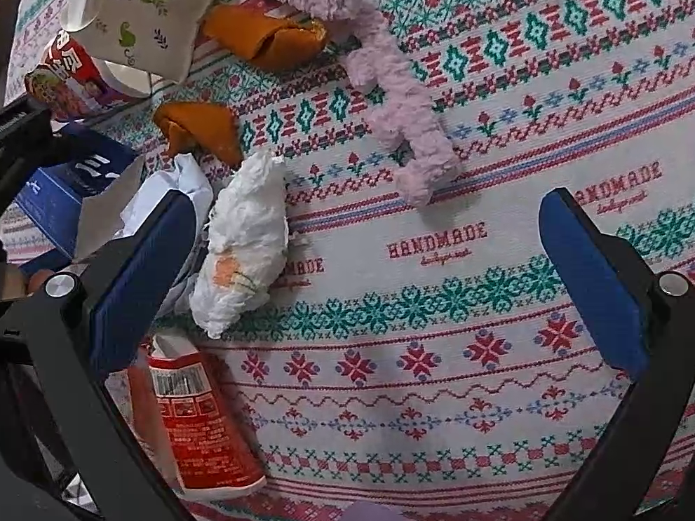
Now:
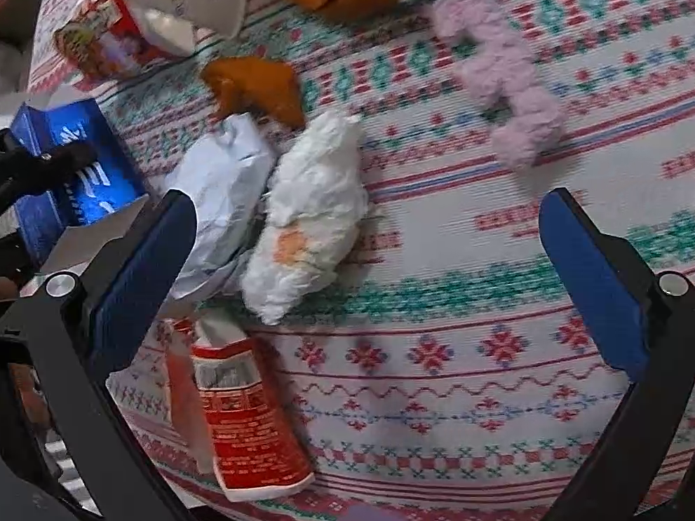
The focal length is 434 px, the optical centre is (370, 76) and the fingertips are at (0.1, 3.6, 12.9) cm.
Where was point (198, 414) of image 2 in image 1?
[158, 419]
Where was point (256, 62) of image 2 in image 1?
[200, 106]
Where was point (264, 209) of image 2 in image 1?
[206, 237]
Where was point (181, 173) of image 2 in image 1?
[136, 206]
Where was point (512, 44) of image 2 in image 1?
[413, 92]
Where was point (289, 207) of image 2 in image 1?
[224, 236]
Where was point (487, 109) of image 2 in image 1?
[394, 150]
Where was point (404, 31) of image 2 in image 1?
[325, 79]
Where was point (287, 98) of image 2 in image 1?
[227, 139]
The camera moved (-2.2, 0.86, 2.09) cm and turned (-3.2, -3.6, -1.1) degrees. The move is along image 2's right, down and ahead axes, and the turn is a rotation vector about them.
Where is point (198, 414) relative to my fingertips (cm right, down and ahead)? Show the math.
In image 1: (158, 419)
Lens distortion: too large to triangulate
Estimated depth ≈ 14.0 cm
Right of the camera ≈ -7.8 cm
Down from the camera ≈ 15.3 cm
From the fingertips = (right, down, depth) − fingertips = (-7.8, 15.3, 14.0) − (0.1, 3.6, 12.9) = (-7.9, 11.7, 1.1) cm
If I closed now, would that point be between the fingertips? no
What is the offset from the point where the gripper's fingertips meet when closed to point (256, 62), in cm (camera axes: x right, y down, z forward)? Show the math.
In image 1: (200, 106)
Lens distortion: too large to triangulate
Estimated depth ≈ 19.3 cm
Right of the camera = (x − centre x) × depth ÷ focal length = (256 − 370) × 19.3 ÷ 434 = -5.1 cm
Down from the camera = (y − centre y) × depth ÷ focal length = (62 − 76) × 19.3 ÷ 434 = -0.6 cm
From the fingertips = (right, down, depth) − fingertips = (-5.1, -0.6, 19.3) − (0.1, 3.6, 12.9) = (-5.2, -4.2, 6.4) cm
If I closed now, would that point be between the fingertips? no
